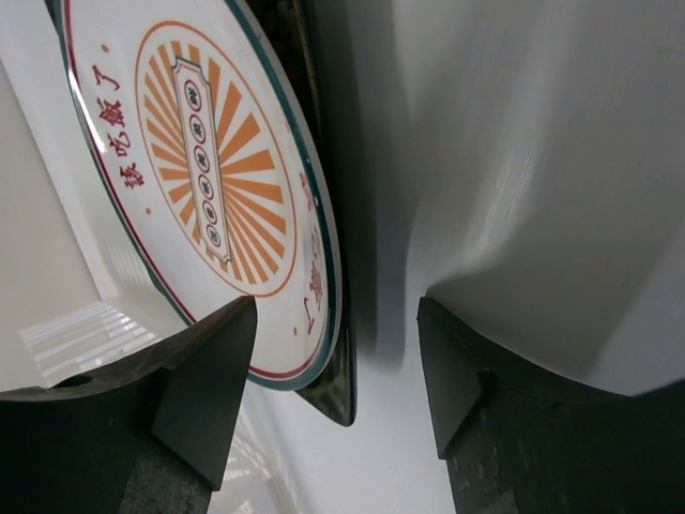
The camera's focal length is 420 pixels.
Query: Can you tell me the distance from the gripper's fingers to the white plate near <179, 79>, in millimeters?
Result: Close to 115 millimeters.
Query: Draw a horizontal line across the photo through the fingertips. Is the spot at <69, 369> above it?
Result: No.
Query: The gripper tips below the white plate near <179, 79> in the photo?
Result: Yes.
